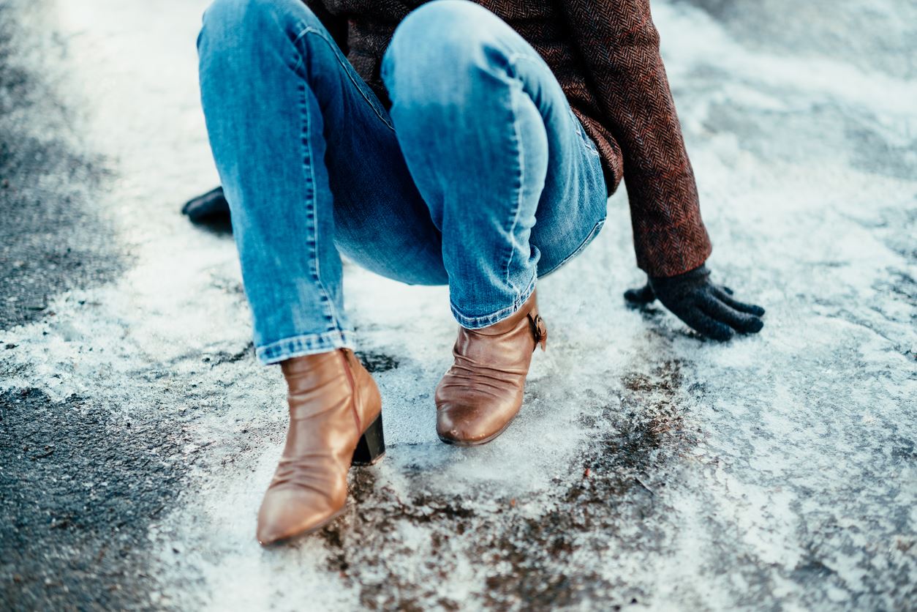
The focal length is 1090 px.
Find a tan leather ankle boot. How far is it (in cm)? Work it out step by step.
Location: (322, 442)
Edge pixels: (289, 536), (351, 351)
Apparent span = √((351 − 289)² + (536 − 351)²) = 195 px
True span ≈ 19.5 cm
Depth = focal length × true span / apparent span = 1090 × 19.5 / 195 = 109.0 cm
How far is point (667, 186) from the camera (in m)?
1.27
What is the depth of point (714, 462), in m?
1.22
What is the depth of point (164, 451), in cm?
124.9
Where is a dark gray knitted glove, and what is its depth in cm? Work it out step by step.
Location: (700, 304)
Edge pixels: (630, 289), (762, 324)
Apparent span = √((762 − 630)² + (324 − 289)²) = 137 px
True span ≈ 17.5 cm
Depth = focal length × true span / apparent span = 1090 × 17.5 / 137 = 139.2 cm
